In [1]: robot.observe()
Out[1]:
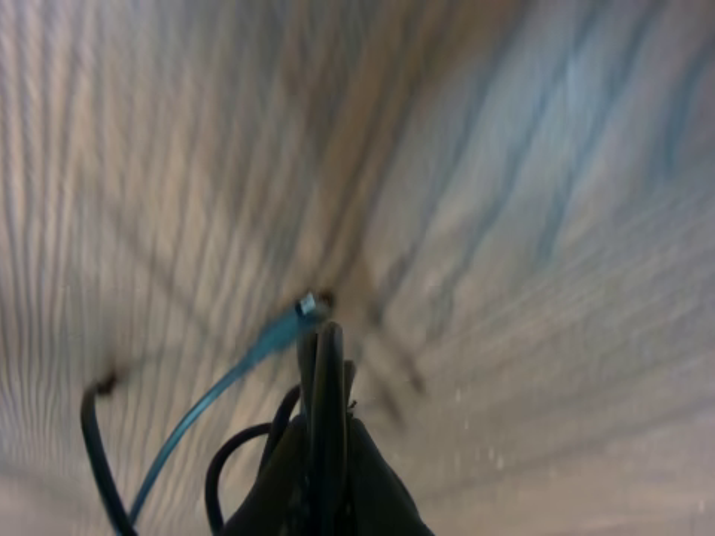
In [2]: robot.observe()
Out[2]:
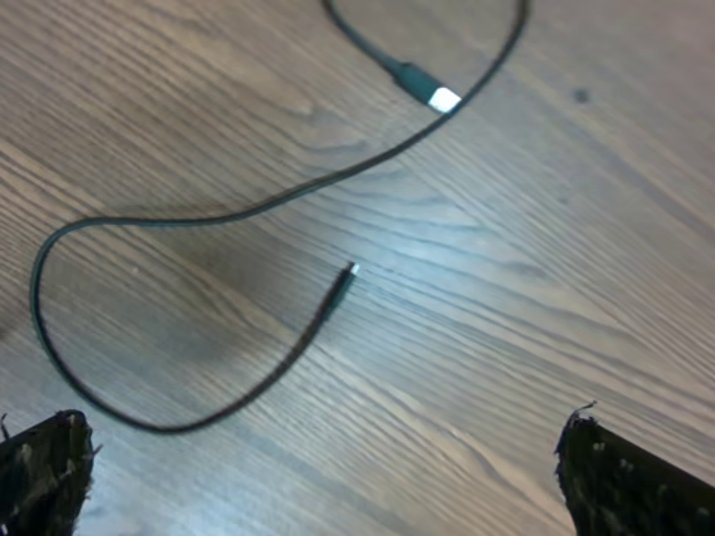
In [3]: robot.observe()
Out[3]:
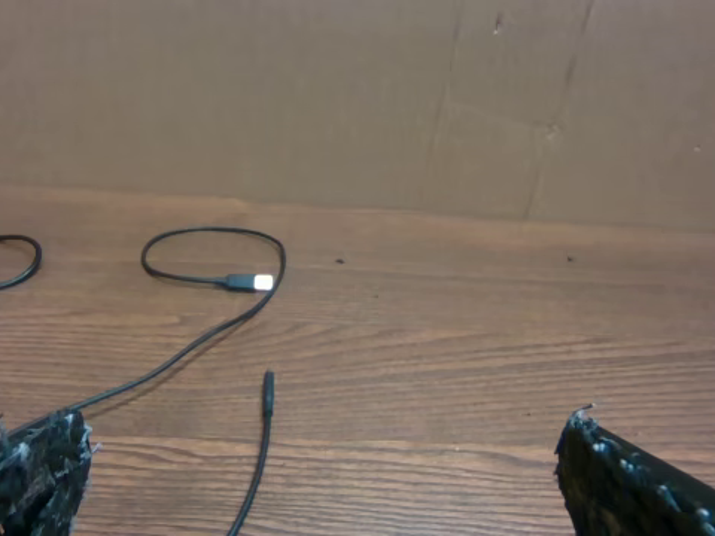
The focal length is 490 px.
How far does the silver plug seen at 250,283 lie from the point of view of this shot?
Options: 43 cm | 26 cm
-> 43 cm
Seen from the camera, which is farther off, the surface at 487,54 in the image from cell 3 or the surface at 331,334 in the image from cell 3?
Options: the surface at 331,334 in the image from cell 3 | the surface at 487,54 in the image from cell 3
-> the surface at 487,54 in the image from cell 3
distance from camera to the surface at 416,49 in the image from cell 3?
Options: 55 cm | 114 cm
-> 55 cm
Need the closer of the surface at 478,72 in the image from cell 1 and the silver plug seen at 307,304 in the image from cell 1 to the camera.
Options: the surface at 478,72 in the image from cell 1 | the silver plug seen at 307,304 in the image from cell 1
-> the surface at 478,72 in the image from cell 1
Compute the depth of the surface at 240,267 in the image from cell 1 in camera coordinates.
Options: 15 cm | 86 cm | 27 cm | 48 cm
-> 15 cm
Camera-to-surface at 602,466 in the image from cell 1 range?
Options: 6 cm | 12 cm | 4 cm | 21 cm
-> 21 cm
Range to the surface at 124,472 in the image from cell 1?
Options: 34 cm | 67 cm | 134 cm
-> 34 cm
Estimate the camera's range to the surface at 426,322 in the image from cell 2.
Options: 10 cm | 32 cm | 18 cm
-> 32 cm
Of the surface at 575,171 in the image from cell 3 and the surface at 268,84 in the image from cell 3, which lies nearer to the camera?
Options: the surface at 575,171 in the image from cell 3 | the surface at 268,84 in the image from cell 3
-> the surface at 268,84 in the image from cell 3
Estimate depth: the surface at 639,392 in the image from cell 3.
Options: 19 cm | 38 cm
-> 38 cm
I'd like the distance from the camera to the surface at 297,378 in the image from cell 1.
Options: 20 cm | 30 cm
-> 20 cm
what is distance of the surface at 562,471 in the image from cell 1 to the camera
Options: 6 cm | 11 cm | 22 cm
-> 22 cm
